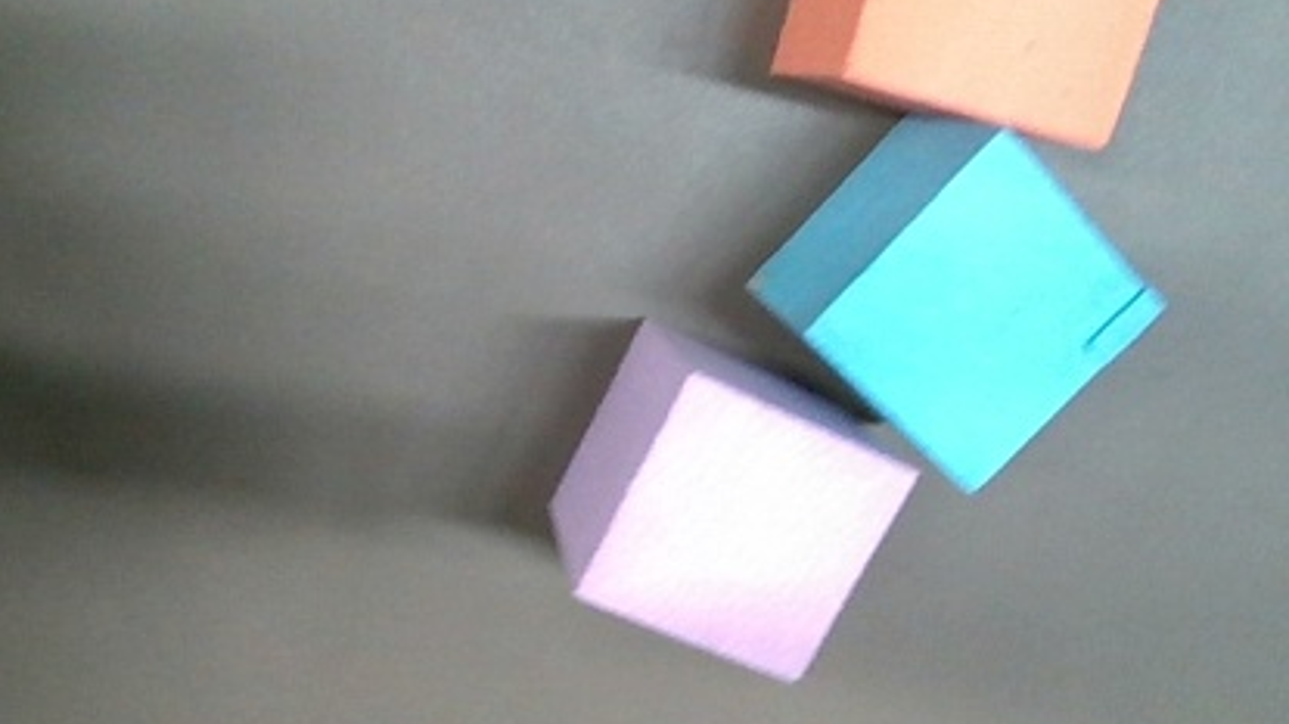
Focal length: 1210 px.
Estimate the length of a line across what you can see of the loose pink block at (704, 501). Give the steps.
Actual size ≈ 7.9 cm
Opposite edges: (583, 441), (858, 579)
Apparent size = √((858 - 583)² + (579 - 441)²) = 308 px
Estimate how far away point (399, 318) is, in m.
0.317
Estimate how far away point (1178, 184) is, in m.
0.326
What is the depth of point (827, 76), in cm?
26.3
